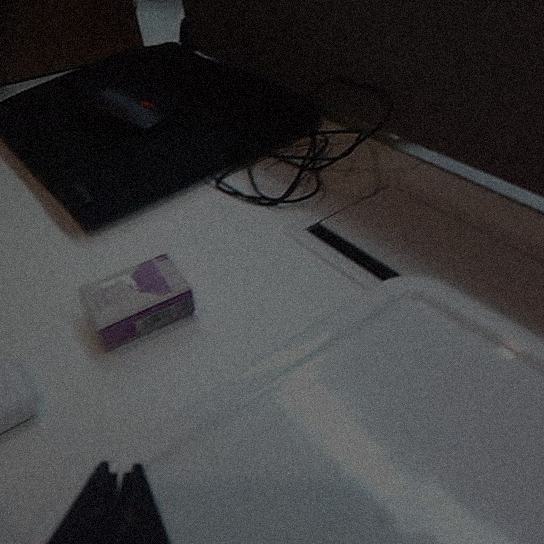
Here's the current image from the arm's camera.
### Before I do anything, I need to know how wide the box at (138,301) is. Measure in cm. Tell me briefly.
From the image, the width of the box at (138,301) is estimated at 7.5 centimeters.

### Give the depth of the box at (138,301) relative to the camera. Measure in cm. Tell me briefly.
Looking through the camera, the box at (138,301) is about 47.3 centimeters away.

